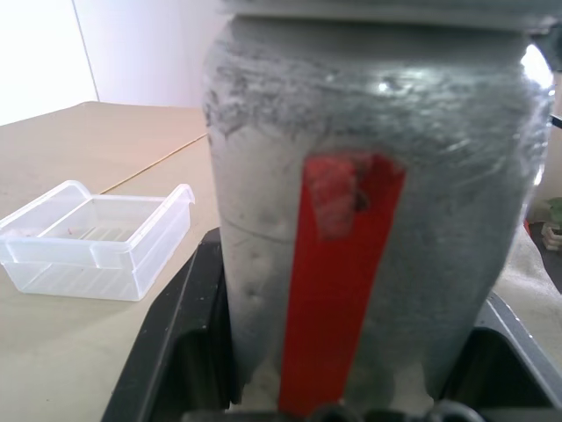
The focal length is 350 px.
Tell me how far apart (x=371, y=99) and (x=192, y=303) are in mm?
44

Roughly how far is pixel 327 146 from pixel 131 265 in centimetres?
17.6

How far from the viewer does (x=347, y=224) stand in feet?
0.186

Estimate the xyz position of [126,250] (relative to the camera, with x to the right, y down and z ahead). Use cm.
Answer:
(-8.6, 2.2, 18.8)

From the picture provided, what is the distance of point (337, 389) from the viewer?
60 millimetres

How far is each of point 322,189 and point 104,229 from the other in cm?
26.5

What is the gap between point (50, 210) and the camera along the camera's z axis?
9.71 inches

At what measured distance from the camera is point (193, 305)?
2.36 inches

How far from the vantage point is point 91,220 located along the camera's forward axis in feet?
0.903

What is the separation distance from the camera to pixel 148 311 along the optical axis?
2.37 inches

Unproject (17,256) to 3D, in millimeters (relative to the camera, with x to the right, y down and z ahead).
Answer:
(-160, 28, 204)

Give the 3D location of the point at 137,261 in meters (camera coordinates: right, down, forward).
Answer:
(-0.084, 0.029, 0.198)

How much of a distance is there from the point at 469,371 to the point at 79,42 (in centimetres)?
100.4

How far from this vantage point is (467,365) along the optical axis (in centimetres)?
6.3

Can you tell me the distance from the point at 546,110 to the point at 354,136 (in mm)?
31

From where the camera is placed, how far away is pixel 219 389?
0.205ft

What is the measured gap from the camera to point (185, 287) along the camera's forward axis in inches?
2.49

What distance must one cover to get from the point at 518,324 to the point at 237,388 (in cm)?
5.3
